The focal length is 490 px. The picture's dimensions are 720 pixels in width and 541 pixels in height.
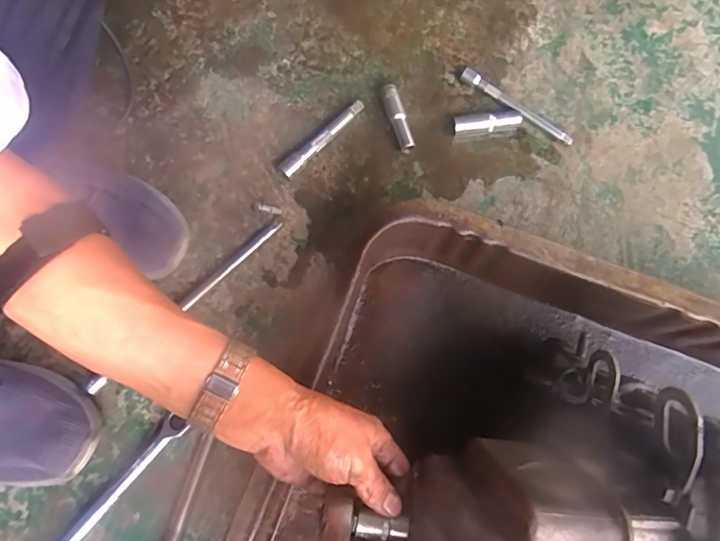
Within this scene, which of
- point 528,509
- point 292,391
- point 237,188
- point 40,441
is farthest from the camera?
point 237,188

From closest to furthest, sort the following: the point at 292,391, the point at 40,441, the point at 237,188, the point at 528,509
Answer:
the point at 528,509, the point at 292,391, the point at 40,441, the point at 237,188

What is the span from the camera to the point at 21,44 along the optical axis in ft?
0.809

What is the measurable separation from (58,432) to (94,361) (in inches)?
8.09

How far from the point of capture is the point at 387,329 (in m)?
0.510

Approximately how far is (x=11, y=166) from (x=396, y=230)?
0.315 m

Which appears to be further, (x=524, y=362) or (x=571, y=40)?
(x=571, y=40)

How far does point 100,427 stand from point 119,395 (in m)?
0.033

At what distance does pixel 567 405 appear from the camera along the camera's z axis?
39.3 centimetres

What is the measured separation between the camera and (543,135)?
0.561 metres

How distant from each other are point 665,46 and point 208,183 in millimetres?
584

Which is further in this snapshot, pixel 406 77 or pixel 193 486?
pixel 406 77

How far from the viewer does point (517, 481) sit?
30.9 centimetres

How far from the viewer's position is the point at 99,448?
49.2 cm

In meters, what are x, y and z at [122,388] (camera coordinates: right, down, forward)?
(-0.241, 0.119, 0.507)

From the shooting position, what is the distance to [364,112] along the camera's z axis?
1.852ft

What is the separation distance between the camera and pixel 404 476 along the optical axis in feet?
1.246

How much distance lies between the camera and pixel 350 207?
0.544 metres

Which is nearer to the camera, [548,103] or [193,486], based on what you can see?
[193,486]

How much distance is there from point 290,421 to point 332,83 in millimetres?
412

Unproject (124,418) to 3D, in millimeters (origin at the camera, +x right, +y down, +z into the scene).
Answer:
(-234, 146, 499)

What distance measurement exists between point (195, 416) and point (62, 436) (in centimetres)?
21.7

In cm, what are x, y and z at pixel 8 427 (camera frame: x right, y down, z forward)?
(-31.0, 13.8, 44.6)
